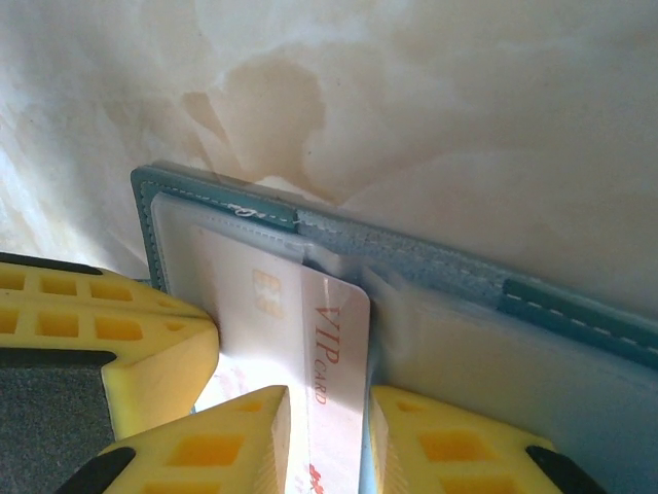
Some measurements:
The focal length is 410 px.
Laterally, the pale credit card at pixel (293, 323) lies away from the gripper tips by 9 millimetres left.
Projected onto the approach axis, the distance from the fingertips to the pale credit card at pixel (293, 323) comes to 9 millimetres.
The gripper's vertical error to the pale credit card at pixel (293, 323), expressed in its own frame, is 16 millimetres up.
